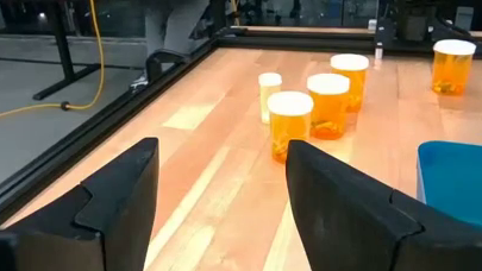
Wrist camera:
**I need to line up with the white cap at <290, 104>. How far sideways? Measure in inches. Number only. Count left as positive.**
-3.6

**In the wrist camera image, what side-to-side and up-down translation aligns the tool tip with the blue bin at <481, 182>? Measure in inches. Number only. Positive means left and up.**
(-8.4, -4.3)

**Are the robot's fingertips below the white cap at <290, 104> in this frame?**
yes

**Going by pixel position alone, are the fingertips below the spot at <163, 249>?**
no

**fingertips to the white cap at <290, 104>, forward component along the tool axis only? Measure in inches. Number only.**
10.5

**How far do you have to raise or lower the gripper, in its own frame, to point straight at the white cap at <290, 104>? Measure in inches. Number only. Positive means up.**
-3.5

